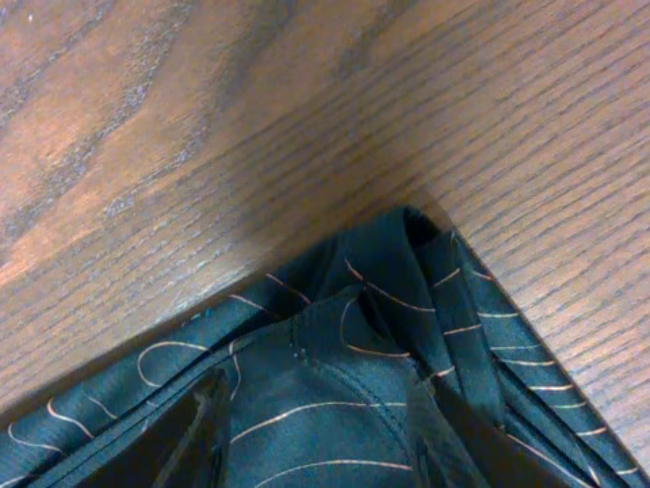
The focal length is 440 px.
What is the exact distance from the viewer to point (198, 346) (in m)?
0.13

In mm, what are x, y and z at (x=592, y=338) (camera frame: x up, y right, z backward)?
(-27, 76, -126)

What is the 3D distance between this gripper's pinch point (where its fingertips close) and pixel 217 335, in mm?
47

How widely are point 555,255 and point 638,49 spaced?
0.06 m

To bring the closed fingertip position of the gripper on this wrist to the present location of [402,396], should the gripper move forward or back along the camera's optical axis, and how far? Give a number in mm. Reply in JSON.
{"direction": "forward", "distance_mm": 25}

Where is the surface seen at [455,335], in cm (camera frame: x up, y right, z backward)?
(-2.5, 3.5, -11.9)

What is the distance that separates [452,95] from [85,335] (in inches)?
5.18

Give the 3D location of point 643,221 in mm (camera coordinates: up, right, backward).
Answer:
(6, 86, -119)

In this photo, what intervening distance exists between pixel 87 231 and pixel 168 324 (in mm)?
38

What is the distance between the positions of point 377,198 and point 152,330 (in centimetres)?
8.0

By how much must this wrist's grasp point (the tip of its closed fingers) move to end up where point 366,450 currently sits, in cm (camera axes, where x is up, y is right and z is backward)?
(-2.5, 1.4, -3.2)

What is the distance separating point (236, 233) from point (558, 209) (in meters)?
0.09

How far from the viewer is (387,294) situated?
12.0 centimetres

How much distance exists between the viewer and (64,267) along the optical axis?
134mm

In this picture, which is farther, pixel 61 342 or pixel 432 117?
pixel 61 342

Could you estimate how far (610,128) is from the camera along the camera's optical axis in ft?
0.38

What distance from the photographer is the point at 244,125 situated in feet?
0.40

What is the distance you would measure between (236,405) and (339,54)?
0.10m

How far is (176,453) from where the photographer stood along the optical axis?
6.2 cm

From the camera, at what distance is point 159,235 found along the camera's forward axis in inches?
5.13

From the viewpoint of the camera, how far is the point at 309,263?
0.13 m

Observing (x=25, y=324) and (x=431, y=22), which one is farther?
(x=25, y=324)

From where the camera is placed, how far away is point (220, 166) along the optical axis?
0.411ft

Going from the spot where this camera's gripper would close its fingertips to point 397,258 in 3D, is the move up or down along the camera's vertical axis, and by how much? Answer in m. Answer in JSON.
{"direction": "up", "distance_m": 0.031}
